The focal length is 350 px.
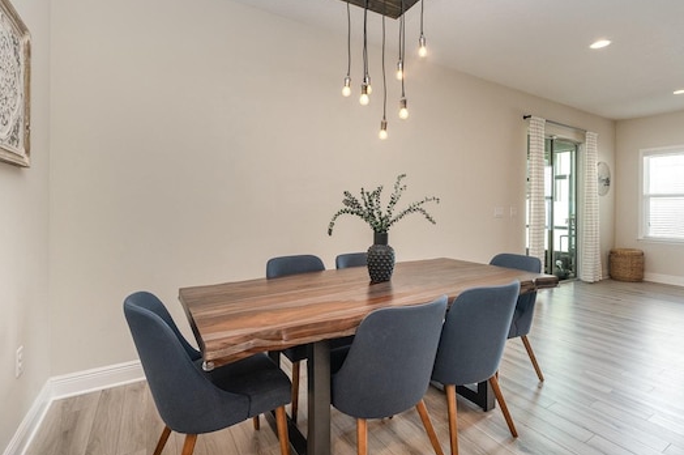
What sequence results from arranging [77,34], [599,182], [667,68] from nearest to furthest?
[77,34] → [667,68] → [599,182]

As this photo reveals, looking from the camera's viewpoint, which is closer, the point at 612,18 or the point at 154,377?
the point at 154,377

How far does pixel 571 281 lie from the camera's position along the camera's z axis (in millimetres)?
5595

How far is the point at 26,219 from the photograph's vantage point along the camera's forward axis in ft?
6.40

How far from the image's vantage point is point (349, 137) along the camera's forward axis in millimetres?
3369

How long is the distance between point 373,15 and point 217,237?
2231 mm

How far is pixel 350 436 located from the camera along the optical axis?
6.40 ft

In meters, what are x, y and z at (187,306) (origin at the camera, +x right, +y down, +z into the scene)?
(-0.68, 0.34, 1.62)

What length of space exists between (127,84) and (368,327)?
2367mm

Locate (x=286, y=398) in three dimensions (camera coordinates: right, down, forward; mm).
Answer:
(-224, 698, 1517)

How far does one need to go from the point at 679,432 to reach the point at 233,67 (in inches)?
145

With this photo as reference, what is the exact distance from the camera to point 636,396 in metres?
2.24

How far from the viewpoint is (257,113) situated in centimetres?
290

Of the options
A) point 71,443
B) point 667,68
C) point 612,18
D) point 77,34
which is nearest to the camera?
point 71,443

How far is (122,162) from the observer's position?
2.47 m

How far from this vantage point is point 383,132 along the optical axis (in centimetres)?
245

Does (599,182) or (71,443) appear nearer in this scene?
(71,443)

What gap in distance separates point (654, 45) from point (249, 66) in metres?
3.83

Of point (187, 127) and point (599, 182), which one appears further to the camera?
point (599, 182)

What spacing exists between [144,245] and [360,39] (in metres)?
2.57

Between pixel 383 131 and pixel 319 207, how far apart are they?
1.02m

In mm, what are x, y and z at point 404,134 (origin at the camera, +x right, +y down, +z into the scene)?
(678, -1016, 3741)

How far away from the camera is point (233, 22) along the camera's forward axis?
277 cm
